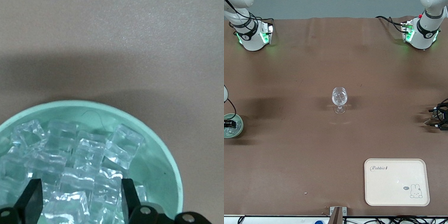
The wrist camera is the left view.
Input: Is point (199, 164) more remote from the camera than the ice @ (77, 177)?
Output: yes
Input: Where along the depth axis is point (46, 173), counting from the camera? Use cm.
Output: 16.4
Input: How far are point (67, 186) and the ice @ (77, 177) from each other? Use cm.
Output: 1.0
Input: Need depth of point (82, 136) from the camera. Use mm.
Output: 175
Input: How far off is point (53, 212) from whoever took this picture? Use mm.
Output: 170
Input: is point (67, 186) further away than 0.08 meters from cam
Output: yes
